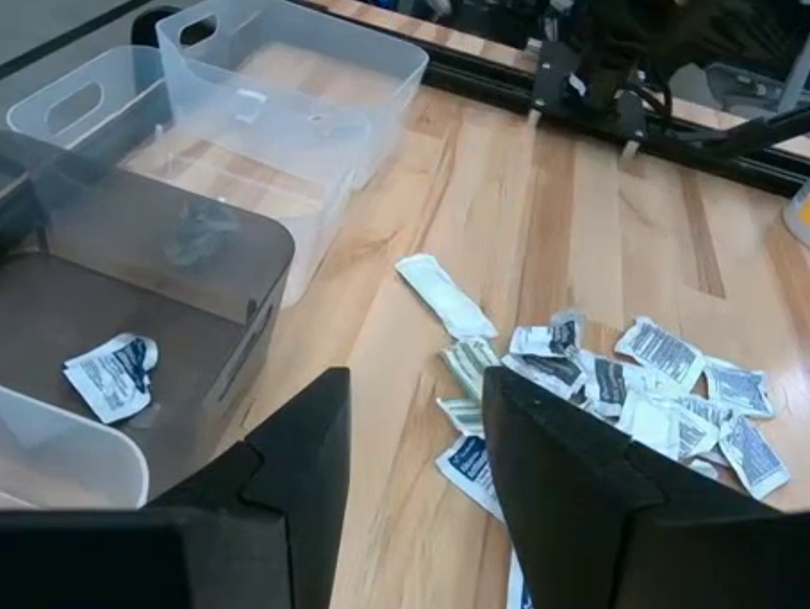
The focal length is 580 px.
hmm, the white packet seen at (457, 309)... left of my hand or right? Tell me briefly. I'm going with right.
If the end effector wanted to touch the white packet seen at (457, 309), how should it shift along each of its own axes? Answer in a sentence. Move 5.1 cm to the right, 9.1 cm down and 27.9 cm forward.
